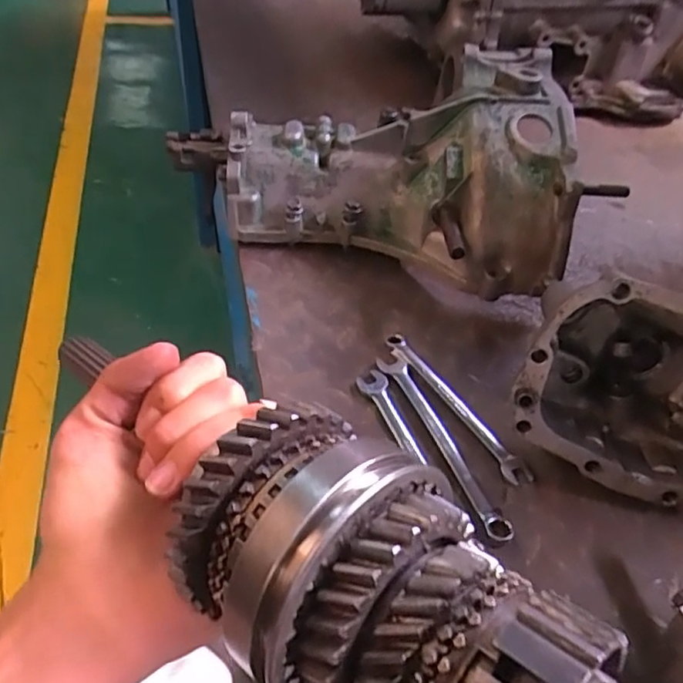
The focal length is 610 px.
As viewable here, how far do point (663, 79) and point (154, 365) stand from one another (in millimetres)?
865

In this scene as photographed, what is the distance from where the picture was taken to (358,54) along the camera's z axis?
103.3cm

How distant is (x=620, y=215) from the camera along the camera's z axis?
2.257 feet

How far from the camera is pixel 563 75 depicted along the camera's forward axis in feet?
2.685

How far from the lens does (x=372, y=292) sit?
0.545 meters

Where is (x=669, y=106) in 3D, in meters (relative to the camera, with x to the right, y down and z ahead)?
(0.449, -0.321, 0.832)

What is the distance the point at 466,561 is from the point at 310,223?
0.439 metres

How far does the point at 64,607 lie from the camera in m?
0.206

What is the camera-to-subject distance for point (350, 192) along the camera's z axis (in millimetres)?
557

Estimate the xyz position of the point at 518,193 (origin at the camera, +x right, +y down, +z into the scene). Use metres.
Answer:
(0.146, -0.122, 0.500)

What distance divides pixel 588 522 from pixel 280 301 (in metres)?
0.291

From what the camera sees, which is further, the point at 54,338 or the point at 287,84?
the point at 54,338

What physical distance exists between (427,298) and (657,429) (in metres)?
0.213

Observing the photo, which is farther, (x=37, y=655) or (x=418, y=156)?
(x=418, y=156)

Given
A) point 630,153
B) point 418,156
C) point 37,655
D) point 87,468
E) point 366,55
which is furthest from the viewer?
point 366,55

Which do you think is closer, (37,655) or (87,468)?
(37,655)

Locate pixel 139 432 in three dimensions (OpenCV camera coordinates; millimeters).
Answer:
(-80, 36, 241)

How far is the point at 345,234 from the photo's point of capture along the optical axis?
56.4 cm

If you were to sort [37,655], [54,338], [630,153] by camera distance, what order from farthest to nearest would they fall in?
[54,338] > [630,153] > [37,655]

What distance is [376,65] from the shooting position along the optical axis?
1029mm

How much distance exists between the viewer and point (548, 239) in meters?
0.509

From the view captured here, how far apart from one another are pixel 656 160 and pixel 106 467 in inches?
31.43

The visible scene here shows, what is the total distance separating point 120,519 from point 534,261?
409 mm
